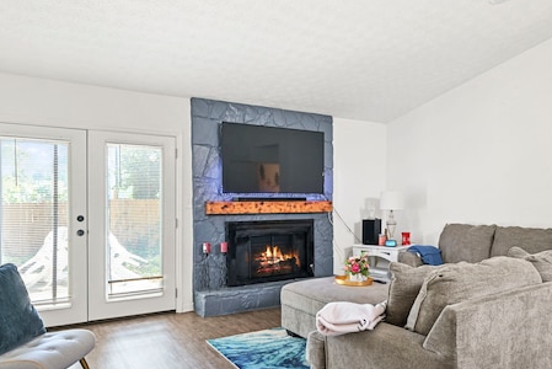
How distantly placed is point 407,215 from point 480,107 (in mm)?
1752

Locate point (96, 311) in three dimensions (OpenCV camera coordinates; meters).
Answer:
(-1.79, 1.28, 4.39)

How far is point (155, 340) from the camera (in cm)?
384

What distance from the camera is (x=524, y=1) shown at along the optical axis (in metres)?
3.54

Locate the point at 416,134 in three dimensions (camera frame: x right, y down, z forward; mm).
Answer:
(1946, -689, 5783)

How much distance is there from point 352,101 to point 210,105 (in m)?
1.78

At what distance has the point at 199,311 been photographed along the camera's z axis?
464 cm

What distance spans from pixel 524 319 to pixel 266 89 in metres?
3.65

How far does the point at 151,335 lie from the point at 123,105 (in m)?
2.32

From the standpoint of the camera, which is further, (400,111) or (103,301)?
(400,111)

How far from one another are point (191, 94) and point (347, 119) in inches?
90.4

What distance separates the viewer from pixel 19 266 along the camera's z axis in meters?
4.10

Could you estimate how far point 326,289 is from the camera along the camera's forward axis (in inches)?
141

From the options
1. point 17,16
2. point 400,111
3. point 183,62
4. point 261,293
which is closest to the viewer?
point 17,16

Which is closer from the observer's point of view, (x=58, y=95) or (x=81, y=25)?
(x=81, y=25)

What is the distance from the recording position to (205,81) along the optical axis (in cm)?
451

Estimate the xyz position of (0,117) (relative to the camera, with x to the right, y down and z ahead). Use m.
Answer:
(-2.46, -0.60, 4.01)

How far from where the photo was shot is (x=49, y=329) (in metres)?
4.18

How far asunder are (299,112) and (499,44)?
2.46m

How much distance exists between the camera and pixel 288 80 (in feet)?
15.4

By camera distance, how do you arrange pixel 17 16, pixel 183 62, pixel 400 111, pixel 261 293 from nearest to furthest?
pixel 17 16 → pixel 183 62 → pixel 261 293 → pixel 400 111

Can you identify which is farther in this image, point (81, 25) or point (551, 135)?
point (551, 135)

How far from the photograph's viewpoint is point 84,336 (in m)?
2.76
